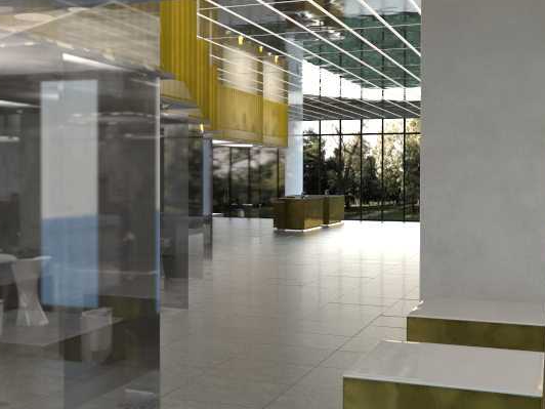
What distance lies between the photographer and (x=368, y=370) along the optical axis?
6549 millimetres

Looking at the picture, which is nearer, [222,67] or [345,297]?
[345,297]

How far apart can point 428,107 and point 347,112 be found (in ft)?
114

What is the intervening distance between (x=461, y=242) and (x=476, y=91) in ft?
6.51

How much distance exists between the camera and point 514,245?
1192cm

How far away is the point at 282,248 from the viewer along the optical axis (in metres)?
31.4

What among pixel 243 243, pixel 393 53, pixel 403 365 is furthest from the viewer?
pixel 243 243

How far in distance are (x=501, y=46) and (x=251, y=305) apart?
25.1 feet

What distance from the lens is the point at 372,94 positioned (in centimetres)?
3680

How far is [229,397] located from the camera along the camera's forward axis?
10.2m

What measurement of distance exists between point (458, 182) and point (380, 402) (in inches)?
246

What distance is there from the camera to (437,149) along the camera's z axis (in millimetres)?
12147

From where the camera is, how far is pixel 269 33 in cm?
2063

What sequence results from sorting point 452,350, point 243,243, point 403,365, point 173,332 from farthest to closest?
point 243,243 > point 173,332 > point 452,350 > point 403,365

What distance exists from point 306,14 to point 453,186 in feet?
24.5

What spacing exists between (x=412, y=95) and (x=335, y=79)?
7.57 metres

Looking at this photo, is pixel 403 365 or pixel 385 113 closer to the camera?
pixel 403 365

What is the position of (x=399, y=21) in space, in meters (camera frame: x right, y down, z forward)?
(2.66, -3.94, 19.39)

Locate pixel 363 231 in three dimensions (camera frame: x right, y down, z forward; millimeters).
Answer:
(4102, 1234, 42221)

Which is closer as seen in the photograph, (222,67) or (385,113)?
(222,67)

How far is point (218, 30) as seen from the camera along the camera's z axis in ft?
65.7

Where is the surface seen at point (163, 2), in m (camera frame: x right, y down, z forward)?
(-1.42, -2.64, 11.32)

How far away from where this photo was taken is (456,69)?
12.1m
